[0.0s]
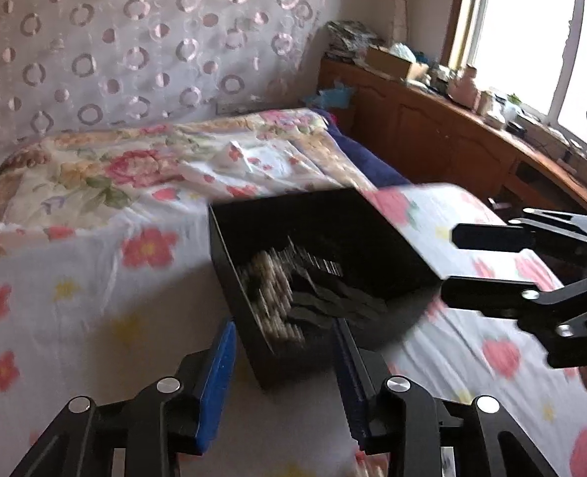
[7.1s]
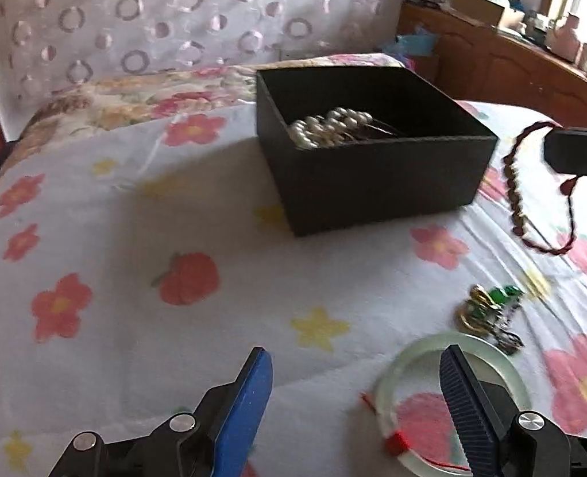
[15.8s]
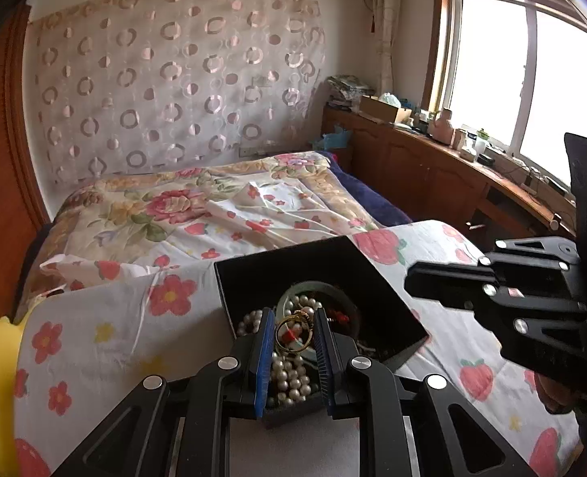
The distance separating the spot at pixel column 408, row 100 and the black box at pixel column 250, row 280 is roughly 207.0 cm.
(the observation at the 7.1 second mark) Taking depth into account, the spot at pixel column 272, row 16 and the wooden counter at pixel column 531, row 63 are 134.9 cm apart.
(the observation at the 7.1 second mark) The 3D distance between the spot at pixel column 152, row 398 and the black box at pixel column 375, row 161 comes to 15.2 cm.
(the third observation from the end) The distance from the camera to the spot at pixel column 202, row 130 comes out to 110.8 cm.
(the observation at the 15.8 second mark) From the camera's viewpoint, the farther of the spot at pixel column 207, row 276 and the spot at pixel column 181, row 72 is the spot at pixel column 181, row 72.
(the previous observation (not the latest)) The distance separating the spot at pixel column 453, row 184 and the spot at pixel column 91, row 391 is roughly 22.6 cm.
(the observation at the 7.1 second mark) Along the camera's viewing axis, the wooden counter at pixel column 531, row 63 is 111.0 cm out.
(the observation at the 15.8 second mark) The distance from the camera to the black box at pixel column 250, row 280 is 21.1 cm.
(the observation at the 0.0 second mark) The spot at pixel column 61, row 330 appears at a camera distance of 16.9 cm.
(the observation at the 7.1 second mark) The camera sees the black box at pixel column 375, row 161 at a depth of 17.1 cm.
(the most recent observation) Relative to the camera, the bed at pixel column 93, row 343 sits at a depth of 16.5 cm.
